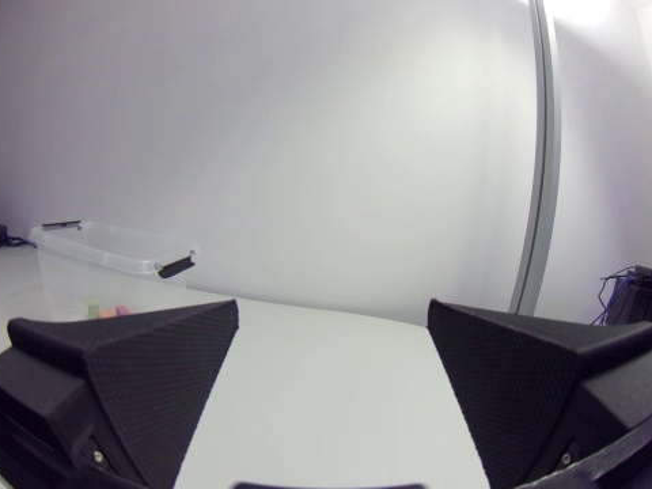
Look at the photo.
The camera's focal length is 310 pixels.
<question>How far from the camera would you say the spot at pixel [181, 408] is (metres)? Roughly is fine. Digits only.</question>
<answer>0.07</answer>
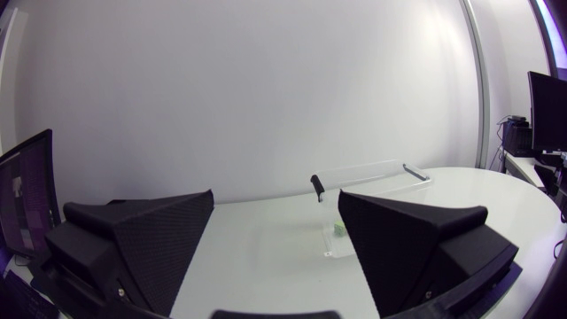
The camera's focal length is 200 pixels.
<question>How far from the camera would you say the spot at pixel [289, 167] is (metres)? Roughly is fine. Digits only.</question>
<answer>0.79</answer>
